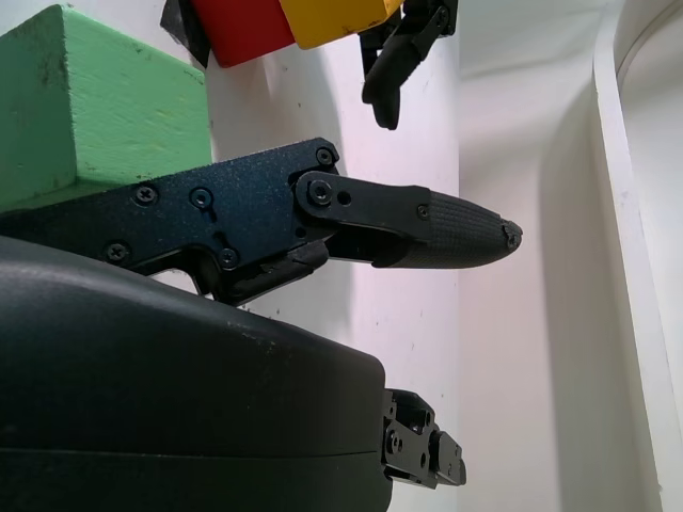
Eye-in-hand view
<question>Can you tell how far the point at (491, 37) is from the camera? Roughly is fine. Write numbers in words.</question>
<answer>Eighty-eight centimetres</answer>
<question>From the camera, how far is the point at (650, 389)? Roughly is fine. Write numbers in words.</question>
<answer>Forty-nine centimetres</answer>
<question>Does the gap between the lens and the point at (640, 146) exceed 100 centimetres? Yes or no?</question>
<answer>No</answer>
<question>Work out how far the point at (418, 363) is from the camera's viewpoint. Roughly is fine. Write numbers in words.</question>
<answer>Forty-six centimetres</answer>
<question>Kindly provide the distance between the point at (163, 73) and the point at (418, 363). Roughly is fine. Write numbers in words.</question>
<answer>Forty centimetres</answer>
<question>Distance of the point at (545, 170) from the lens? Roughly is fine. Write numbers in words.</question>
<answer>Seventy-four centimetres</answer>
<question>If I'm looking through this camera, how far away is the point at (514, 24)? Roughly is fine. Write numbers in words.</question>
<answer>Eighty-seven centimetres</answer>
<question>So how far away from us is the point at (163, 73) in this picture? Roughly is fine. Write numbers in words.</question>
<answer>Thirteen centimetres</answer>
